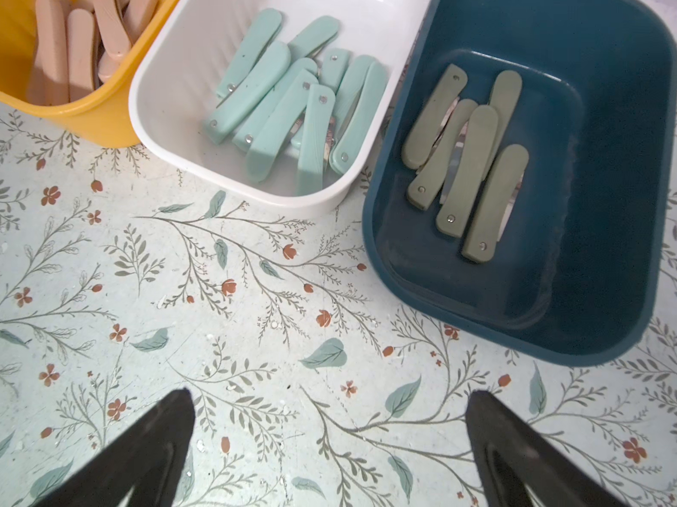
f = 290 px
Prompt: How much further along its pointing direction must the tool tip go to reach the level of the blue bin at pixel <561, 295>? Use cm. Reply in plain English.
Response: Approx. 11.1 cm.

Prompt: The blue bin at pixel <561, 295> sideways from the fingers: how far? Use cm. Reply in plain English.
Response: My estimate is 16.7 cm to the right.

Prompt: How far off is the floral table cover at pixel <112, 286> from the hand's fingertips? Use cm. Reply in plain English.
Response: About 22.2 cm.

